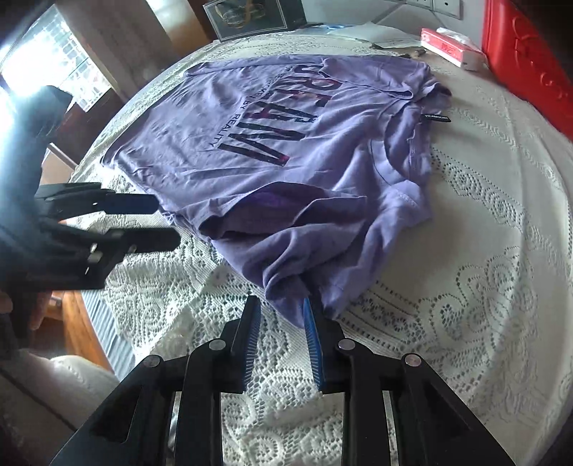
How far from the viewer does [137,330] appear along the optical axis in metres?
0.168

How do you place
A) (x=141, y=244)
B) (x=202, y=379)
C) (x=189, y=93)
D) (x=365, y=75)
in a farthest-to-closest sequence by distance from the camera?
(x=189, y=93), (x=365, y=75), (x=141, y=244), (x=202, y=379)

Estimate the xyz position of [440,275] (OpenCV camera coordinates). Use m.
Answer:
(0.110, 0.021, 0.124)

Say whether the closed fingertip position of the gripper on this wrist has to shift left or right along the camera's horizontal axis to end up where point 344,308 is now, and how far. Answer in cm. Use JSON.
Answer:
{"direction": "right", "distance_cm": 3.9}

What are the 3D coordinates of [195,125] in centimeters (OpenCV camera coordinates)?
(-12.2, -16.8, 26.3)

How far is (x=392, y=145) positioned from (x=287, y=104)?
0.136 meters

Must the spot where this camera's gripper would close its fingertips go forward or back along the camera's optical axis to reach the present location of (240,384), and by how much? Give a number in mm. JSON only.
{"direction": "back", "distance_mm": 67}

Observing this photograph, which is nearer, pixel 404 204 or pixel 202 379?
pixel 202 379

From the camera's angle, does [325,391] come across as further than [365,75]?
No

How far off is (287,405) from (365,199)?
15.1cm

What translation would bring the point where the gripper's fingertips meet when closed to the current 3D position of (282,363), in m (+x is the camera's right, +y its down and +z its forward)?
(-0.001, 0.041, 0.001)

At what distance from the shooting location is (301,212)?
0.473 feet

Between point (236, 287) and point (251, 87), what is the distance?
0.290 meters

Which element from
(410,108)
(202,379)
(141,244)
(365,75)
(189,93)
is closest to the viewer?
(202,379)

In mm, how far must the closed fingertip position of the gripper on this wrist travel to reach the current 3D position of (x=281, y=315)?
17

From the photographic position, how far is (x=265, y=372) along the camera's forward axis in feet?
0.428

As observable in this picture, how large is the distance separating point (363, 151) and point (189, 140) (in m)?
0.215

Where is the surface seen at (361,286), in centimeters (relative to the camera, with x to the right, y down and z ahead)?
(4.8, 2.5, 12.7)

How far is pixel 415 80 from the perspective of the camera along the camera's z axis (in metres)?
0.190

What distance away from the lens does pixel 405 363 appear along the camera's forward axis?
61 mm

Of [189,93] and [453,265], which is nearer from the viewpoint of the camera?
[453,265]

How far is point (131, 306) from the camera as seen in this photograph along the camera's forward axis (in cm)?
17.9

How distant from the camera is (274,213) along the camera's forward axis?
152 mm

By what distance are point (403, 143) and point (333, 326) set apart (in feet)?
0.556

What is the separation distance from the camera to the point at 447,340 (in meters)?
0.106

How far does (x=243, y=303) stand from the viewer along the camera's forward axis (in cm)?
15.3

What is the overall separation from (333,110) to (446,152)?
12.4 centimetres
